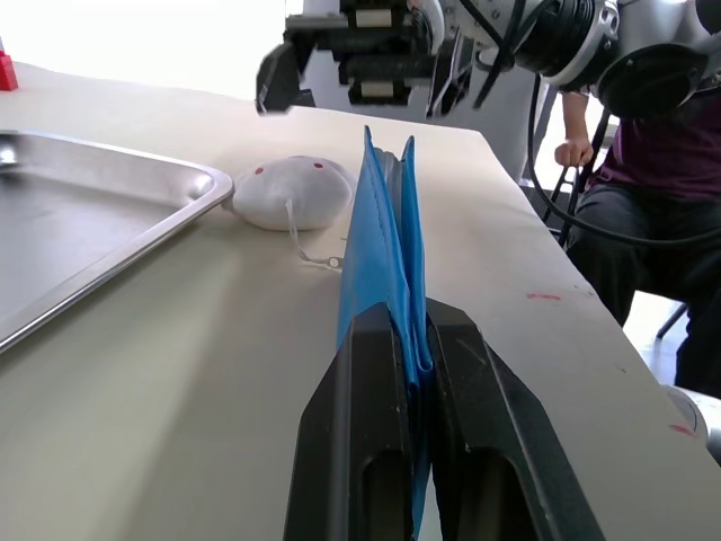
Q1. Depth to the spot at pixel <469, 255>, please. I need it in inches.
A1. 11.8 inches

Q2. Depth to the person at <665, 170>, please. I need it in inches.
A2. 38.8 inches

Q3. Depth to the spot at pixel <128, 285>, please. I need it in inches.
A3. 8.6 inches

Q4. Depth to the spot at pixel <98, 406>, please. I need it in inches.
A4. 6.0 inches

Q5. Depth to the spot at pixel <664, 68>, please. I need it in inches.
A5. 11.6 inches

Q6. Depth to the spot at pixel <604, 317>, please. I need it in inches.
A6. 9.9 inches

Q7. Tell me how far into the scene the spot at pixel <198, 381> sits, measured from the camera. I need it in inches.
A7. 6.6 inches

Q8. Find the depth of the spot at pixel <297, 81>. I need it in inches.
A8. 9.7 inches

